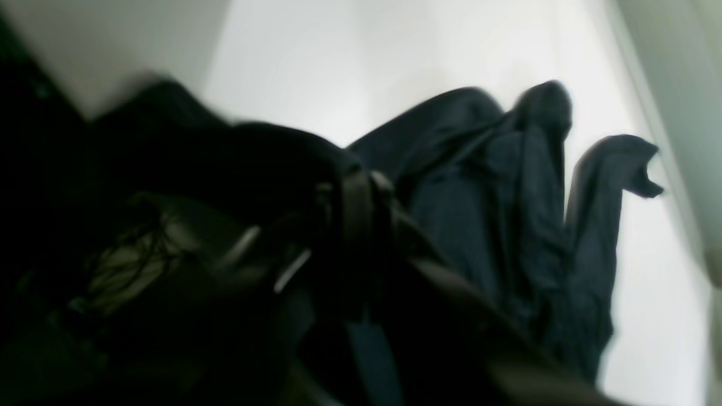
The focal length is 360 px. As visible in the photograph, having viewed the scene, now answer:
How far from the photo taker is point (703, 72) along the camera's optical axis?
631mm

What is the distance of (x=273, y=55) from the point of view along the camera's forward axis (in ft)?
0.819

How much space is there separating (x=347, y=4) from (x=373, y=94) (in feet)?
0.251

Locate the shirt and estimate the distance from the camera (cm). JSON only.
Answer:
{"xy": [510, 227], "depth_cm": 36.0}

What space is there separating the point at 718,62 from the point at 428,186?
25.86 inches

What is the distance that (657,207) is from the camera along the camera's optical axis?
2.004 ft

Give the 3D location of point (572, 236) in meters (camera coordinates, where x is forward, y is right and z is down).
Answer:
(0.425, 0.245, 0.040)

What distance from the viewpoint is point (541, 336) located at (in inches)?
13.94

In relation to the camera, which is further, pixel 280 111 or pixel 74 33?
pixel 280 111

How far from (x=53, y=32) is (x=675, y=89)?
87.2 cm

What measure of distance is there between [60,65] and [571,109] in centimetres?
50.1

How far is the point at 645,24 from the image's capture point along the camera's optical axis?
65.2 centimetres

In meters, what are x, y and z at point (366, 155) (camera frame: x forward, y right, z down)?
(0.277, 0.004, -0.036)

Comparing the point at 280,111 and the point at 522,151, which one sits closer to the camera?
the point at 280,111

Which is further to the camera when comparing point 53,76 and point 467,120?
point 467,120

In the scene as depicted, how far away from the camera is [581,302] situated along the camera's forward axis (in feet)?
1.336

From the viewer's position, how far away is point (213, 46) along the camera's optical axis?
226mm

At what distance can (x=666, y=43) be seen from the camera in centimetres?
64.6
